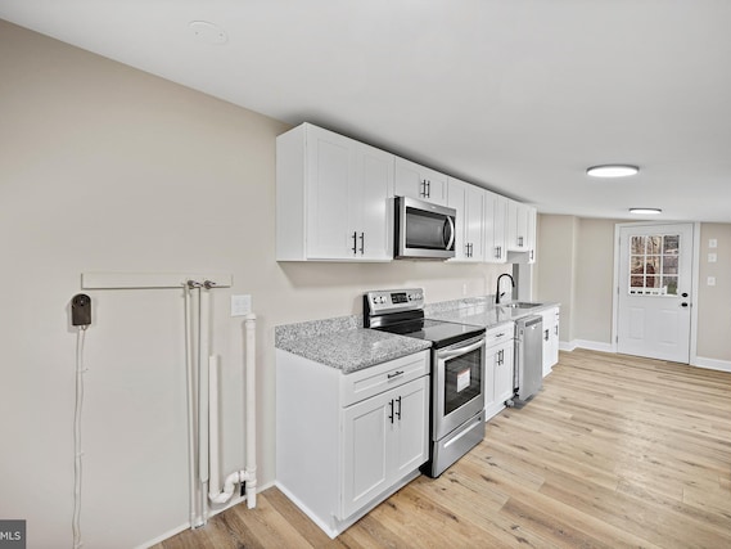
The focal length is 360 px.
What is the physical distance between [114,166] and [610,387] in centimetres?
525

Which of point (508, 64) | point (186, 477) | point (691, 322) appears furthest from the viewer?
point (691, 322)

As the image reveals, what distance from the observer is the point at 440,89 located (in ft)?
5.88

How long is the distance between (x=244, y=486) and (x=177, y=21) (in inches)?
93.0

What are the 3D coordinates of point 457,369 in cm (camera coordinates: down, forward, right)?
(68, 266, 66)

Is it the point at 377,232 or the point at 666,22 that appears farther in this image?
the point at 377,232

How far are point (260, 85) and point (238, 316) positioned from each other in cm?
126

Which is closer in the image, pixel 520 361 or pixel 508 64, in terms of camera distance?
pixel 508 64

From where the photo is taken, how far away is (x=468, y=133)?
93.5 inches

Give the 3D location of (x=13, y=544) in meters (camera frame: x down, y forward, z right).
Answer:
(1.09, 1.41, -1.43)

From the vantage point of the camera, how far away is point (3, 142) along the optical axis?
1.36 metres

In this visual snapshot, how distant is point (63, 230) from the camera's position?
59.7 inches

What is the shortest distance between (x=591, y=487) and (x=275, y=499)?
6.65ft

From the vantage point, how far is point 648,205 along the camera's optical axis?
14.4ft

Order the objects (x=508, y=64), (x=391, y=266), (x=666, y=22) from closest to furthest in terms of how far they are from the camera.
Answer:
1. (x=666, y=22)
2. (x=508, y=64)
3. (x=391, y=266)

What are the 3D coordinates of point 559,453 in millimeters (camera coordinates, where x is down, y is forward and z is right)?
(1365, 2864, 1475)

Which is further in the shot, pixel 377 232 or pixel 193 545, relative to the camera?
pixel 377 232

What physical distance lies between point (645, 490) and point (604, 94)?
2.43 meters

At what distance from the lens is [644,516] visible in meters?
2.19

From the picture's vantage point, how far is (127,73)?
1.68m

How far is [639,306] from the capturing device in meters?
5.90

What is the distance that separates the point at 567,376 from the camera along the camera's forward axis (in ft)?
15.8

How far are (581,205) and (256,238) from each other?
4.23 metres
